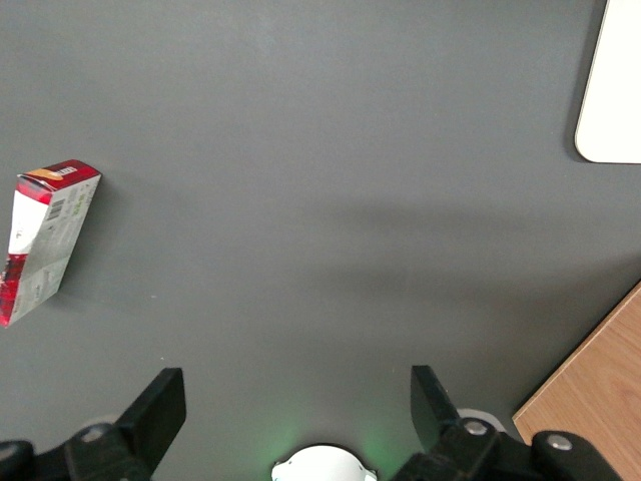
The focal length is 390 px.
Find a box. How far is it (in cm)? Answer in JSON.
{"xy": [43, 242], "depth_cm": 47.5}
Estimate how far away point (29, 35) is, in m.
0.47
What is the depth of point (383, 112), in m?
0.49
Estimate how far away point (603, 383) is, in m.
0.51
